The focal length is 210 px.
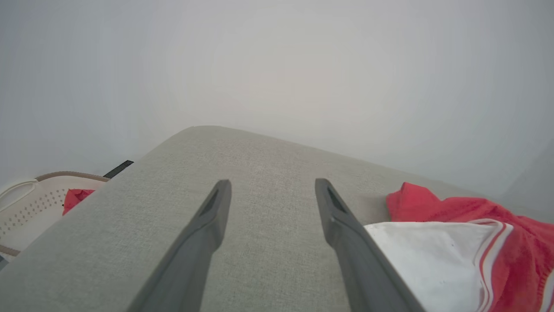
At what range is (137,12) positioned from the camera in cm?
56.4

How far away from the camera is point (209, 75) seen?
626mm

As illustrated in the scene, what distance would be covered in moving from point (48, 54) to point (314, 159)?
0.666m

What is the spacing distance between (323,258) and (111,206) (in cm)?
26.9

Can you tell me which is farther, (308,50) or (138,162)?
(308,50)

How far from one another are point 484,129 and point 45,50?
3.785 ft

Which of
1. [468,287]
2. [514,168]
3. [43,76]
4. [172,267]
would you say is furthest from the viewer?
[514,168]

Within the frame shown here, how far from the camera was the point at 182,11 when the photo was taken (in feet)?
1.805

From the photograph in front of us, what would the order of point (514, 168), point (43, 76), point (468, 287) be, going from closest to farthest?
point (468, 287)
point (43, 76)
point (514, 168)

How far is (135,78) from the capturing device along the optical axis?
66.7 cm

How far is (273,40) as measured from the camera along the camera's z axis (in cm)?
55.4

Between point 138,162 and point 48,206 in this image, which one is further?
point 48,206

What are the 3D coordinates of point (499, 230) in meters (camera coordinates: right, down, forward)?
(0.205, 0.073, 0.185)

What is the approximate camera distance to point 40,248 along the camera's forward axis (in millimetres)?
212

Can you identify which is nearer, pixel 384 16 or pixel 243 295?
pixel 243 295

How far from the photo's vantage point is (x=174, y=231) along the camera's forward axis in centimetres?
24.7

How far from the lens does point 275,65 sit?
58.5cm

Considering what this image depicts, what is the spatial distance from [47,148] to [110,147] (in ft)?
0.742

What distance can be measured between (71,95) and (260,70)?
52.4 cm

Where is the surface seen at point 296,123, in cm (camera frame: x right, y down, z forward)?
(6.4, -8.4, 66.1)

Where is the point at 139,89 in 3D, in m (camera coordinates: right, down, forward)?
(-0.442, -0.198, 0.685)

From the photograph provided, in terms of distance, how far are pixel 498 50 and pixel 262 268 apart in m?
0.715

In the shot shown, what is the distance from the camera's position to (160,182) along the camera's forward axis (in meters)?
0.313
